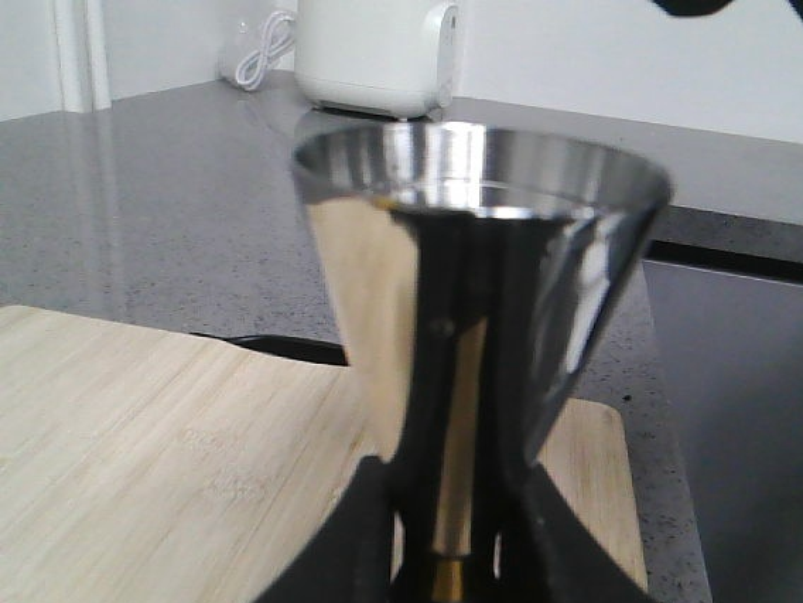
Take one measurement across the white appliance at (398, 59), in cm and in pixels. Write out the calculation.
True size ≈ 22.2 cm
Edges: (294, 59), (455, 59)
Size in the image = 455 - 294 = 161 px
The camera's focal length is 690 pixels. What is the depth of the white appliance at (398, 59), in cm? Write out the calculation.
Depth = focal length × true size / size in the image = 690 × 22.2 / 161 = 95.1 cm
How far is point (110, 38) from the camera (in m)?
0.83
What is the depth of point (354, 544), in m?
0.08
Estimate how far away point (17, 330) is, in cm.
29.8
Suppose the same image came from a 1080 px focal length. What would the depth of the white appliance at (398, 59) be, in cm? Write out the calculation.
Depth = focal length × true size / size in the image = 1080 × 22.2 / 161 = 148.9 cm
